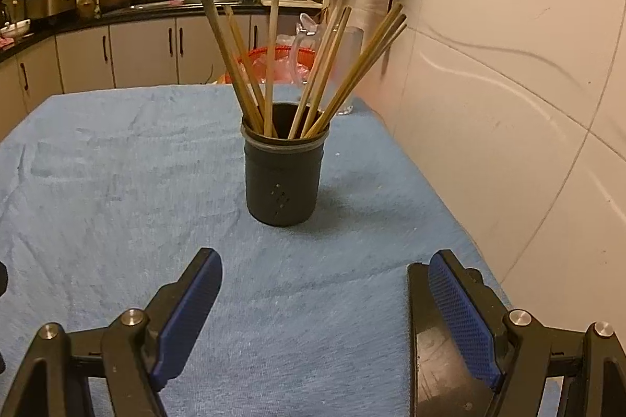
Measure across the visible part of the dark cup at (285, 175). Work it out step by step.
Real size ~ 6.9 cm
Opposite edges: (245, 173), (319, 177)
Size in pixels = sqrt((319 - 245)**2 + (177 - 173)**2) = 74 px
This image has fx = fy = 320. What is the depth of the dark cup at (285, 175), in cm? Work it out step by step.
Distance = focal length * real size / size in pixels = 320 * 6.9 / 74 = 29.8 cm
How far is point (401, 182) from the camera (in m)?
0.407
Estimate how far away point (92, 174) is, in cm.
33.8
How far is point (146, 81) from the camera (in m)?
1.431
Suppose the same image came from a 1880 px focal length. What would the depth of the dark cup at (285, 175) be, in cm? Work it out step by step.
Distance = focal length * real size / size in pixels = 1880 * 6.9 / 74 = 175.3 cm
